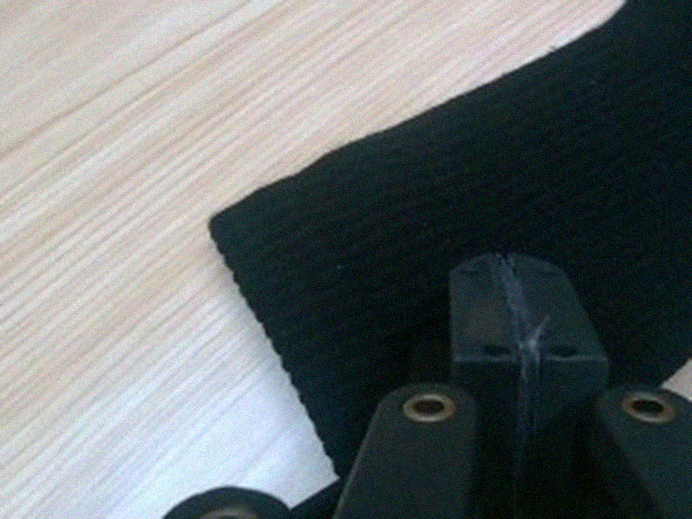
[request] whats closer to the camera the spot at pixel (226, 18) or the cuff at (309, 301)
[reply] cuff at (309, 301)
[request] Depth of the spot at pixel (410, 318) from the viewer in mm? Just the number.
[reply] 96
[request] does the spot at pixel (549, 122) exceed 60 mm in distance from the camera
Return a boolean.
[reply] true
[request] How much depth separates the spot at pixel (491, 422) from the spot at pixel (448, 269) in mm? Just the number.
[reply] 23
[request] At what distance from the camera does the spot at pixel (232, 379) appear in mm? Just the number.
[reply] 120
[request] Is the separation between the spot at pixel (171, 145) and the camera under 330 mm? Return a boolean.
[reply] true
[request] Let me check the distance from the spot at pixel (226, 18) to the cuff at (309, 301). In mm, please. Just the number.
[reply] 98
